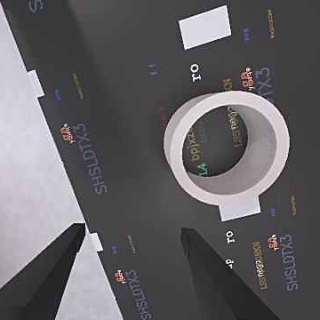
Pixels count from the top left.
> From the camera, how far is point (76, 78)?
20.3 centimetres.
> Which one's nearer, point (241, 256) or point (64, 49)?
Point (64, 49).
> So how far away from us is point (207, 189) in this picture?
20.1 centimetres.
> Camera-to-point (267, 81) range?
22.3 centimetres.
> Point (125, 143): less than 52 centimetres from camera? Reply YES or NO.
YES.
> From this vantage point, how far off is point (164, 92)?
21.5 centimetres.
